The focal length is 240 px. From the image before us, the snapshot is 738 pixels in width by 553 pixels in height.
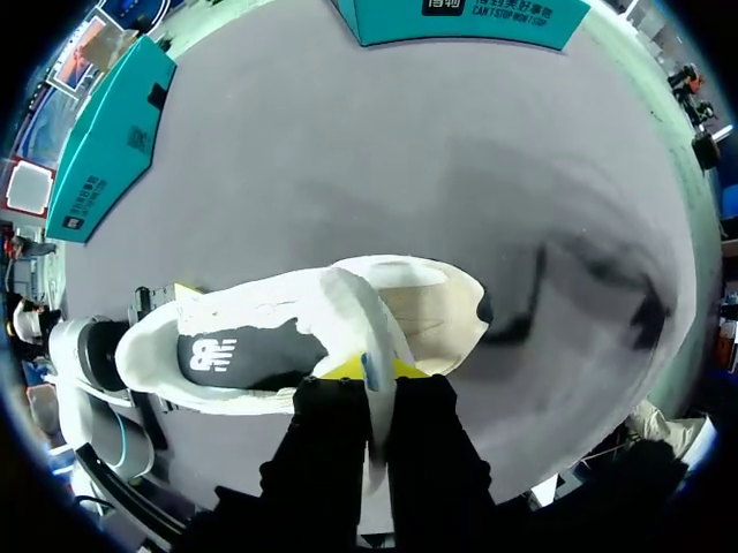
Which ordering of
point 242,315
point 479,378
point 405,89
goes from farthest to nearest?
point 405,89, point 479,378, point 242,315

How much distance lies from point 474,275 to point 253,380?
0.204 m

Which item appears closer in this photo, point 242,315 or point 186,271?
point 242,315

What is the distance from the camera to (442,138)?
204 mm

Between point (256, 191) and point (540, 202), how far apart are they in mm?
278

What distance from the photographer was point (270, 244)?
20.9 cm

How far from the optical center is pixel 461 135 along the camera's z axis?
20.2 cm

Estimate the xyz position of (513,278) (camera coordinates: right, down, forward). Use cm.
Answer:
(12.3, 1.1, 19.1)

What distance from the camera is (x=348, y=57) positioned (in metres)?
0.218

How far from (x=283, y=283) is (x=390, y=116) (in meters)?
0.184

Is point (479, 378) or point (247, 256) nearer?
point (479, 378)

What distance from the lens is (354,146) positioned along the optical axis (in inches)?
8.24

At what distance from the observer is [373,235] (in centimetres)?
20.3

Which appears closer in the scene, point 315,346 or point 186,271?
point 315,346

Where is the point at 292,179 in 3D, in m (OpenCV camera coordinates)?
(-0.077, -0.081, 0.212)

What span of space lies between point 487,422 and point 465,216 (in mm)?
198

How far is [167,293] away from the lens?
6.77 inches

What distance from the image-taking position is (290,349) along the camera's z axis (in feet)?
0.566

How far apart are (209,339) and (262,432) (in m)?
0.123

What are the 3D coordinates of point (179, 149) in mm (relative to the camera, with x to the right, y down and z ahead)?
(-272, -162, 230)

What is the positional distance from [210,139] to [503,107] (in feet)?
1.143

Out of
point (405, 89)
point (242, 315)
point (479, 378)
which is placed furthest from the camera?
point (405, 89)

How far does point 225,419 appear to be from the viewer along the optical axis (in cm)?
20.3
